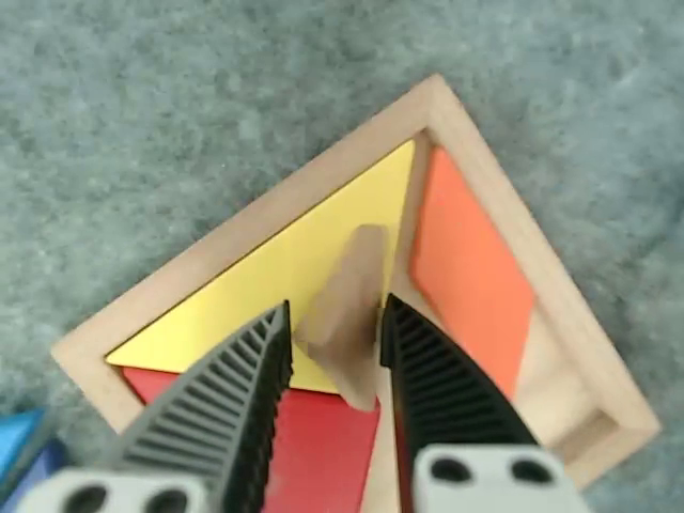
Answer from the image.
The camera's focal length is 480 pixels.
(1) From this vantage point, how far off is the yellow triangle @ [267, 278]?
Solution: 0.124m
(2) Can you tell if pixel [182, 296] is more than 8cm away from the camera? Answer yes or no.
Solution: Yes
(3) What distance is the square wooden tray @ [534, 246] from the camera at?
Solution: 0.129m
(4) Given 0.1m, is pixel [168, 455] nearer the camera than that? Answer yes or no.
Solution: Yes
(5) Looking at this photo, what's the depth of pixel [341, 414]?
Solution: 0.130m
